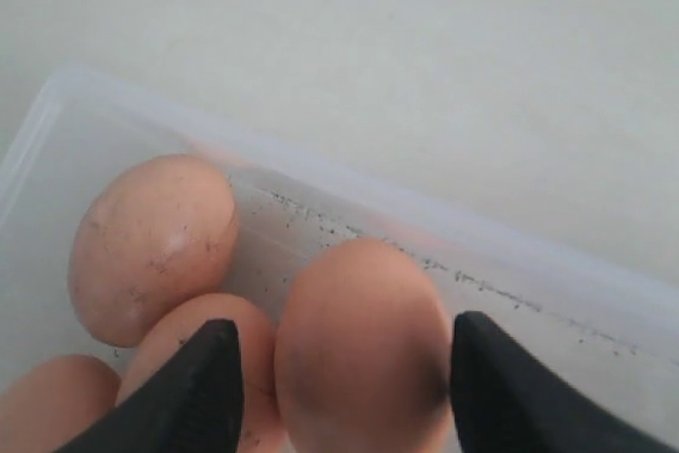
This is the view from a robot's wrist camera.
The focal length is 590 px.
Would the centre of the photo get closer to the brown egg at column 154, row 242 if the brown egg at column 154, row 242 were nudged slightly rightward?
yes
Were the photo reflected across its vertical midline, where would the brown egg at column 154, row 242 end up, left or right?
right
